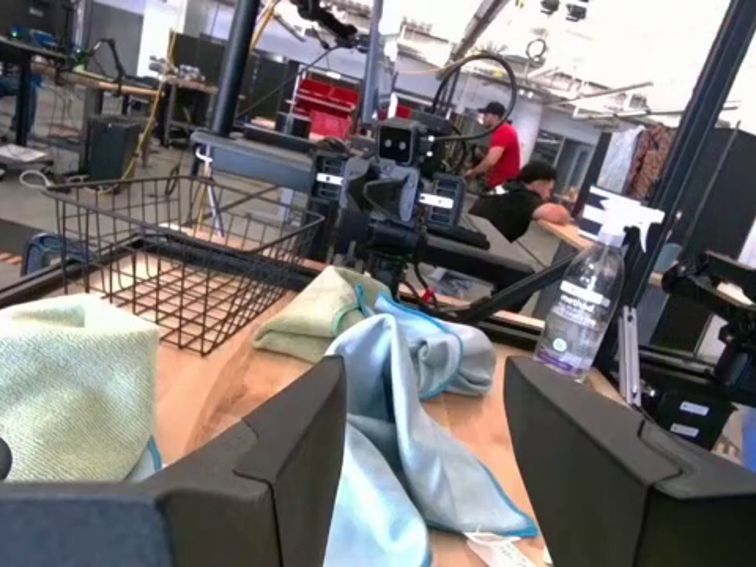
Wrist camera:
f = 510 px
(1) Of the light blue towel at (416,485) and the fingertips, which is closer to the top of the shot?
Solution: The fingertips
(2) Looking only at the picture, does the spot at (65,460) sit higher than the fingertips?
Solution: No
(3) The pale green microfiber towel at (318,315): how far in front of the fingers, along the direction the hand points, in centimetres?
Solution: 40.9 cm
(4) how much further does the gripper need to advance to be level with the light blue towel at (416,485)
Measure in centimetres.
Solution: 20.1 cm
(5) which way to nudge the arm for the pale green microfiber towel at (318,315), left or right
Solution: Left
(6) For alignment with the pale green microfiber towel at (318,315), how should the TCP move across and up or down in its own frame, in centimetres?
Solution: Left by 7.8 cm; down by 15.9 cm
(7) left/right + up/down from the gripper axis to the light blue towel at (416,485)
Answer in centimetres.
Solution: Right by 1.5 cm; down by 20.4 cm
